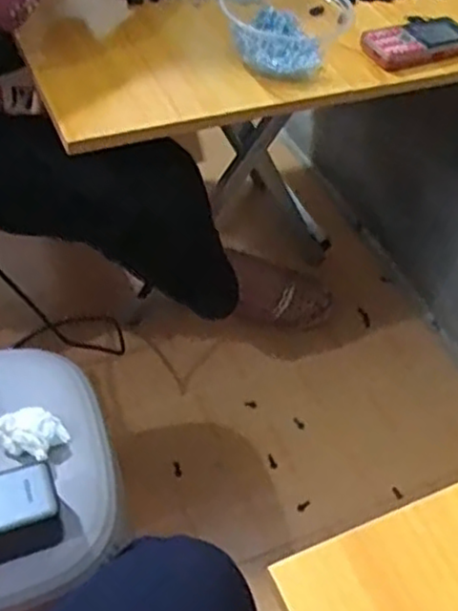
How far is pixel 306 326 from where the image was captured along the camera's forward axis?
109.4cm

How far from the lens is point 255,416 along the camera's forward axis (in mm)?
1031

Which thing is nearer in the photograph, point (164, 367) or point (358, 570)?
point (358, 570)

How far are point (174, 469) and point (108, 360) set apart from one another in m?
0.188

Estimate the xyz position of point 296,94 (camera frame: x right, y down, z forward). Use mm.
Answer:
(64, -200, 679)

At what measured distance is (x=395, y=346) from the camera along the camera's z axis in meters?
1.110

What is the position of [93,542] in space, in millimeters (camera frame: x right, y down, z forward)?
(-111, 193, 598)

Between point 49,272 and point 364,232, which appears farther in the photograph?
point 364,232

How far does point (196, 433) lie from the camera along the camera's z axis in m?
0.973

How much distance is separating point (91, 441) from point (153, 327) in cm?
39.7

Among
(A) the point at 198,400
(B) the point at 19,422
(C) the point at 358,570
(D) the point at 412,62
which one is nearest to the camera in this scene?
(C) the point at 358,570

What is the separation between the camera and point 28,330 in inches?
42.08

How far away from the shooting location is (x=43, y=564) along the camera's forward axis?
0.581 m

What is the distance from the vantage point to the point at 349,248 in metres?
1.236

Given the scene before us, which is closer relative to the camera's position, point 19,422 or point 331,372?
point 19,422

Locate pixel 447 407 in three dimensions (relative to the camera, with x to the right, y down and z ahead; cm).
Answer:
(32.8, 15.2, 108.9)

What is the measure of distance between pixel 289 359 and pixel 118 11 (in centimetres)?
52.4

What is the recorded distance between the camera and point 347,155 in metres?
1.224

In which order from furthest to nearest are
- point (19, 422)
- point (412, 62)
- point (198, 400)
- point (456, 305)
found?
point (456, 305), point (198, 400), point (412, 62), point (19, 422)

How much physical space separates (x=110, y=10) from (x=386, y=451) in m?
0.699

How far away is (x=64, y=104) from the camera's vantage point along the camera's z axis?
685 mm

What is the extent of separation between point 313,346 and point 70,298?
37.8 cm

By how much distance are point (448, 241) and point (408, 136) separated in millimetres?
177
